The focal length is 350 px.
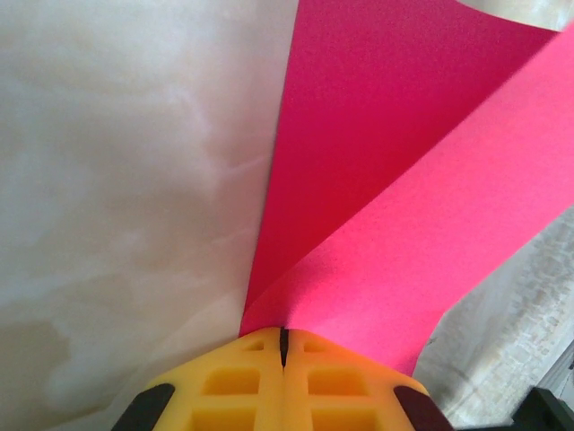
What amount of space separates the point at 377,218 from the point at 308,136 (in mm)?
33

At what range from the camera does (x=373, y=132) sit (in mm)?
83

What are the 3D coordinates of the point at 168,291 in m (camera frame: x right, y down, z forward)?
(-0.022, 0.014, 0.070)

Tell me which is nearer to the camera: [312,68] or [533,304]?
[312,68]

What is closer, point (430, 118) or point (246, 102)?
point (246, 102)

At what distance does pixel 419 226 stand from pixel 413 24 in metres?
0.055

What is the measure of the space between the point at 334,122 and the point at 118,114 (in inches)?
1.70

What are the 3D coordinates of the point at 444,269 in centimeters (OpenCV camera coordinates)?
(6.0, 1.9, 12.8)

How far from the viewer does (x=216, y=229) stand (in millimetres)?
72

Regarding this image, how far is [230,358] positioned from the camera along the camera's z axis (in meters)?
0.074

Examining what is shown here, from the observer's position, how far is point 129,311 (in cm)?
6.6

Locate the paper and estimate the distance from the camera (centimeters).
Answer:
[386, 180], 9.1 centimeters

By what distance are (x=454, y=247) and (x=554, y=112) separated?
0.175ft

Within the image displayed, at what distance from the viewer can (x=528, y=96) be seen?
0.104 m

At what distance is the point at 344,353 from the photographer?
0.076 metres

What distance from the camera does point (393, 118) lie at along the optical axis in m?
0.085

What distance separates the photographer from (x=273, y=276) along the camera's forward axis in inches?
3.32

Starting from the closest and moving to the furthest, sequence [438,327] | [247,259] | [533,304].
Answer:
[247,259]
[438,327]
[533,304]
